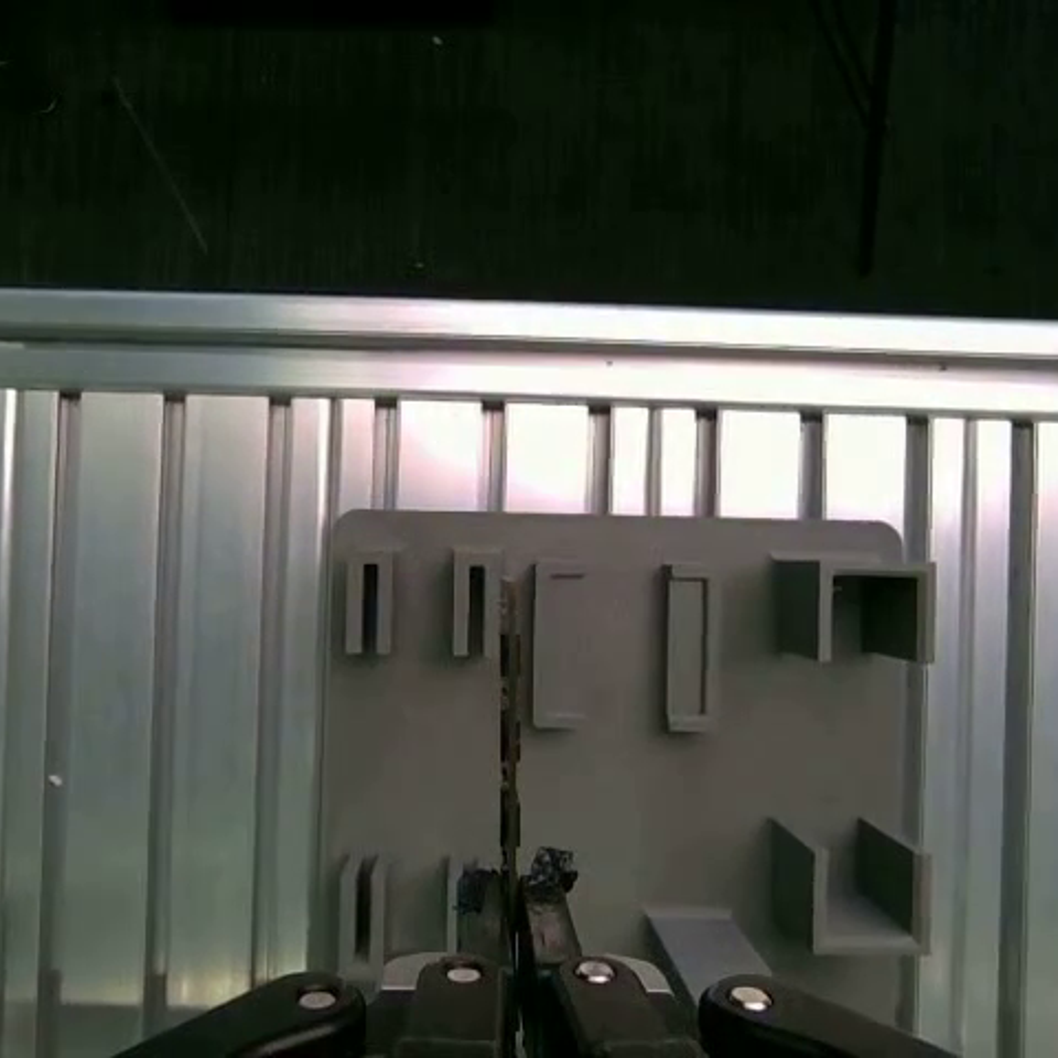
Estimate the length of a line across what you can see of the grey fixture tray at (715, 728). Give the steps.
Real size ≈ 21.3 cm
Edges: (322, 752), (906, 771)
Size in pixels = sqrt((906 - 322)^2 + (771 - 752)^2) = 584 px
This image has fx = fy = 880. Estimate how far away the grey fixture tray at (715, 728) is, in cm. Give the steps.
Depth = focal length * real size / size in pixels = 880 * 21.3 / 584 = 32.1 cm
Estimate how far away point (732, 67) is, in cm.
114.4
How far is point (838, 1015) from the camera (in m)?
0.102
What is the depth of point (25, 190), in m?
1.129
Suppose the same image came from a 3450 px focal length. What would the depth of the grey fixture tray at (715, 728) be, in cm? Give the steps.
Depth = focal length * real size / size in pixels = 3450 * 21.3 / 584 = 125.8 cm
